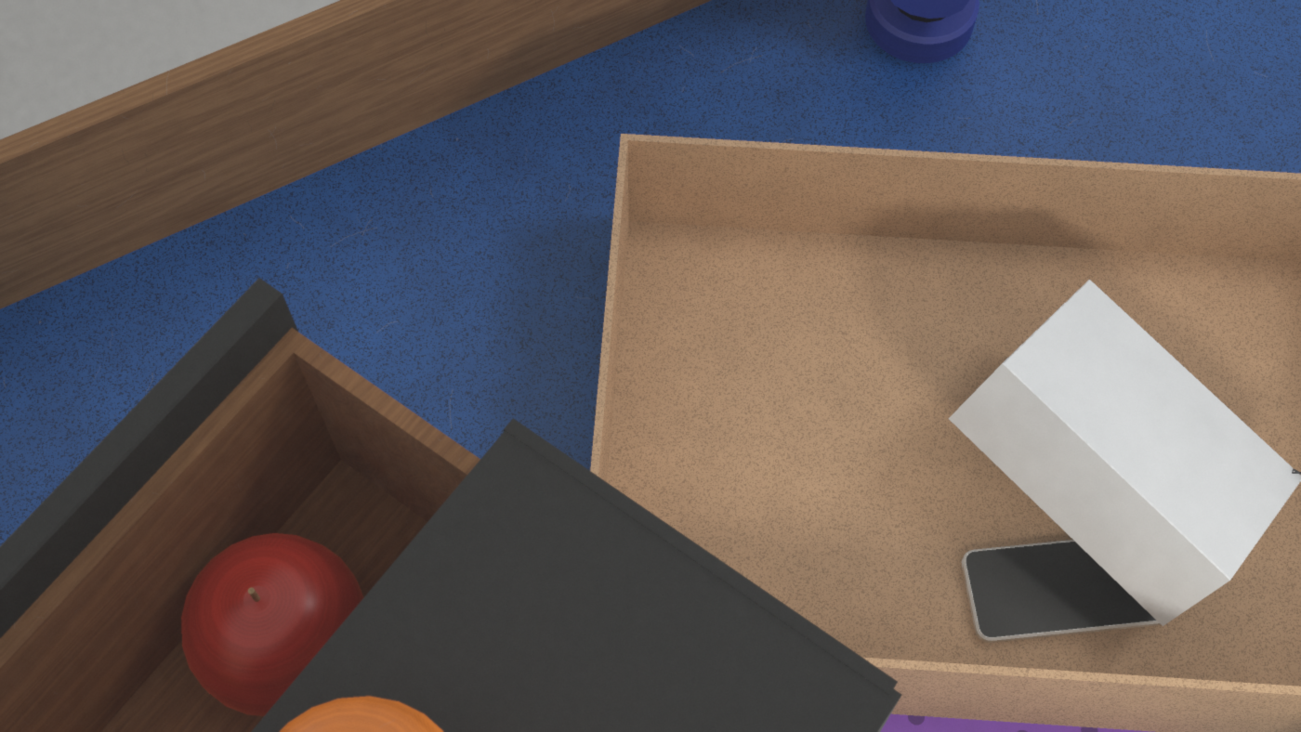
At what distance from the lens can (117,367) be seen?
123.5 cm

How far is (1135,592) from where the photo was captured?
3.599 feet

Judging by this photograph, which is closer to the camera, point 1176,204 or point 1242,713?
point 1242,713

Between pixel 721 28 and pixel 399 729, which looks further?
pixel 721 28

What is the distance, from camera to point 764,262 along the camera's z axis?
127.6 centimetres

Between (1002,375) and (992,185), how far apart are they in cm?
19.7

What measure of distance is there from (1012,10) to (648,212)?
39.4cm

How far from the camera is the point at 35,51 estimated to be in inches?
93.11

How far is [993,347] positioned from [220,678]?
778 millimetres

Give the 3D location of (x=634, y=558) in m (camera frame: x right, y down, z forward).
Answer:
(-0.006, 0.067, 0.547)

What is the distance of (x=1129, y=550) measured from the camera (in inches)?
42.60

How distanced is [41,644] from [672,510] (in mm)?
649

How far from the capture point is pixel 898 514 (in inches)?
46.48

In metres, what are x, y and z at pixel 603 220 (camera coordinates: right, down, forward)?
(-0.039, -0.120, 1.296)

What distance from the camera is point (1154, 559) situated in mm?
1072

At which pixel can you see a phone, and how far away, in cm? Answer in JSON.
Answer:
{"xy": [1044, 593], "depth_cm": 114.5}

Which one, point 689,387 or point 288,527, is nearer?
point 288,527

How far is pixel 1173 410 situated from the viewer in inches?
43.69
